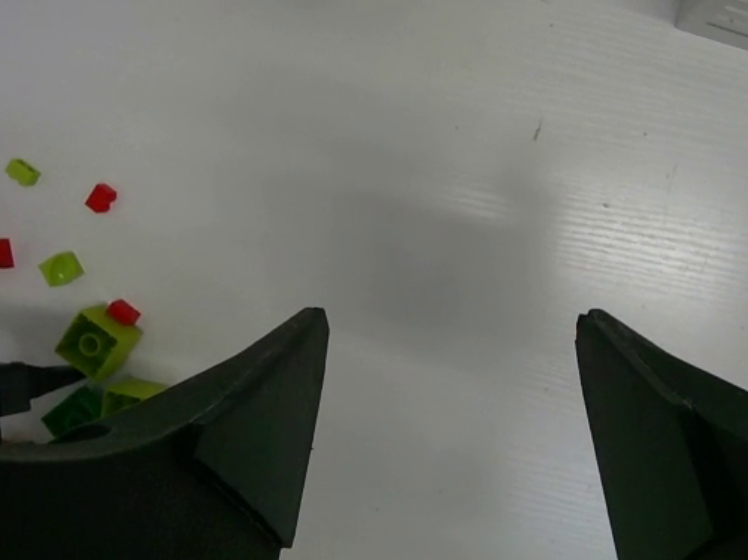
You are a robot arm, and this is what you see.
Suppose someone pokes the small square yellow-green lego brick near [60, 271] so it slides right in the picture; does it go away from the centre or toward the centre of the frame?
Toward the centre
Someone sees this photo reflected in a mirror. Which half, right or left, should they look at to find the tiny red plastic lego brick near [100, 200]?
Right
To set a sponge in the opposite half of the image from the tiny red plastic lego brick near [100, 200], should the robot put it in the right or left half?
Right
